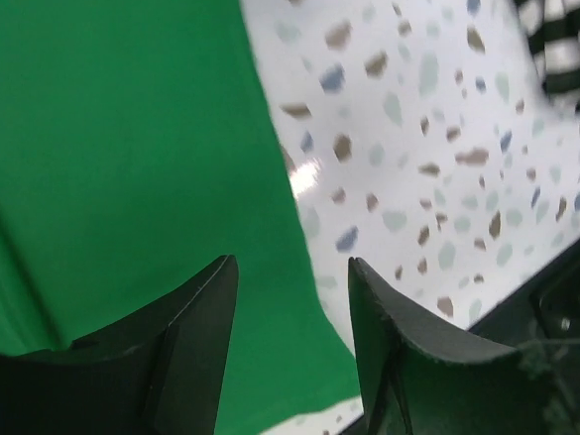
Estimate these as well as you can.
Q1. Tell me whether the jaws would still fall short of the green cloth at pixel (x=138, y=169) once pushed 20 cm along their axis. (Y/N)
A1. N

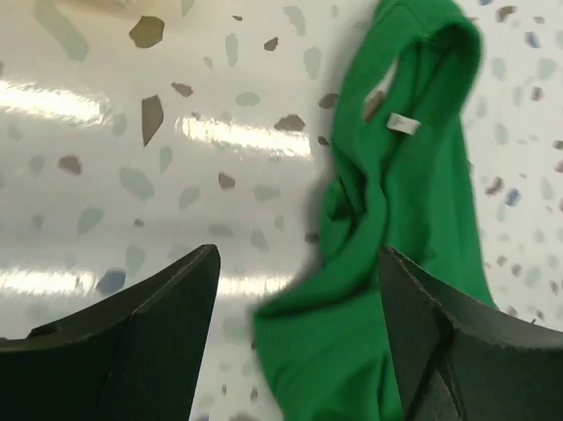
Q2. Tell me whether the jaws would still fall short of the green cloth at pixel (x=400, y=192) once pushed 20 cm along their axis. (Y/N)
A2. N

